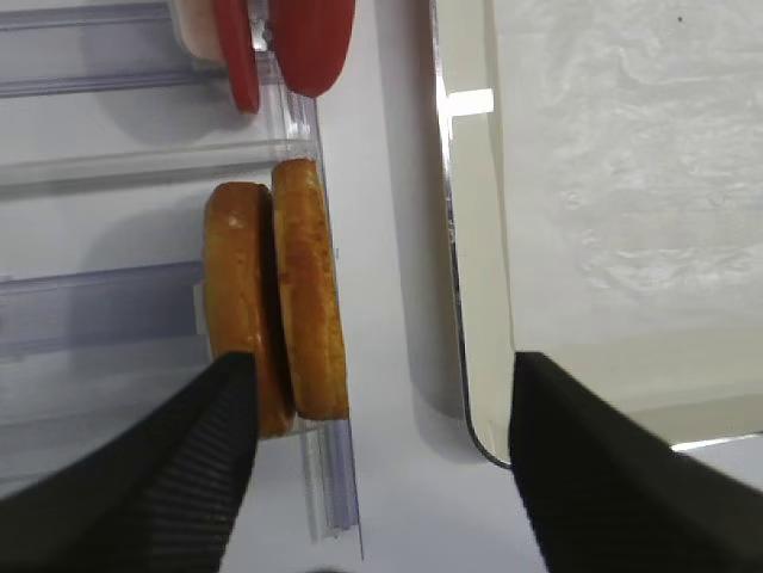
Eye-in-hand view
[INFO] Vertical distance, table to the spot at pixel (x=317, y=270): 0.101 m
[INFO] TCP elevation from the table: 0.166 m
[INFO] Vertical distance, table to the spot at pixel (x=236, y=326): 0.101 m
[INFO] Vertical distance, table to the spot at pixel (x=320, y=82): 0.058 m
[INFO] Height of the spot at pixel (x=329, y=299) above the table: 0.102 m
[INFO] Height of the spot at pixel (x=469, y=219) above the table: 0.000 m
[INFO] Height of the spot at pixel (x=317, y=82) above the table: 0.057 m
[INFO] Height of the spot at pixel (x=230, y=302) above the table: 0.101 m
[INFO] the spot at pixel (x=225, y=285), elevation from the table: 0.099 m
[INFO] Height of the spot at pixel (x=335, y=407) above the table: 0.091 m
